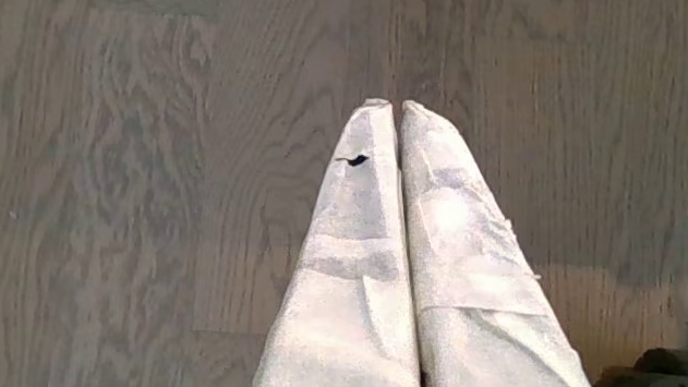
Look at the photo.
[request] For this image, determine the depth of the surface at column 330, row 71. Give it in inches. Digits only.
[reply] 27.9
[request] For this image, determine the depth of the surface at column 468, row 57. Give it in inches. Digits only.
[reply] 28.3
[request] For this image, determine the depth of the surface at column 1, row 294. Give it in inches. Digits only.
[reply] 26.1
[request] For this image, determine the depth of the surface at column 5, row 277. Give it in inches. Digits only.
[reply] 26.2
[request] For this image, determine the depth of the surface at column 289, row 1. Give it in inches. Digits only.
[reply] 28.0
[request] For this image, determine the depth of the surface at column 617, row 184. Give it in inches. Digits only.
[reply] 28.2
